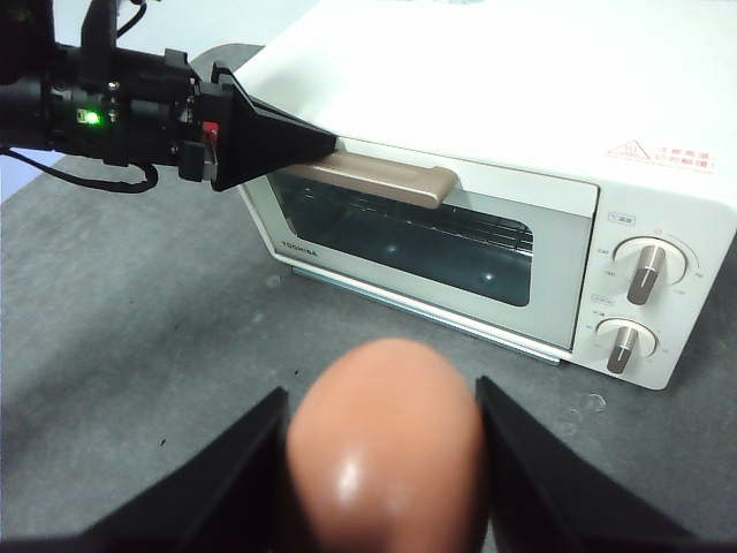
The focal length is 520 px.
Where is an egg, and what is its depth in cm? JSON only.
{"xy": [385, 466], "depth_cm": 8.9}
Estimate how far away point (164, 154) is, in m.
0.302
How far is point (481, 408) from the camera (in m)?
0.107
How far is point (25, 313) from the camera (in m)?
0.565
